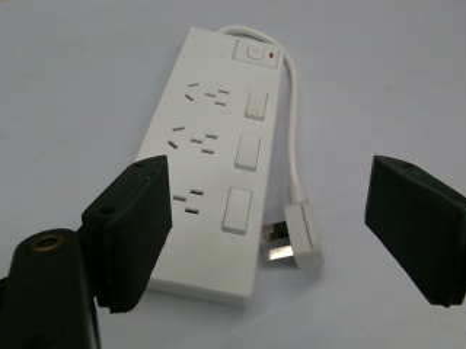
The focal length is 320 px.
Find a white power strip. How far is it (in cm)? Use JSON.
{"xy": [211, 130], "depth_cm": 21.9}
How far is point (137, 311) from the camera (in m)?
0.177
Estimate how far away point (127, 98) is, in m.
0.254
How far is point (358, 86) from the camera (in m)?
0.300
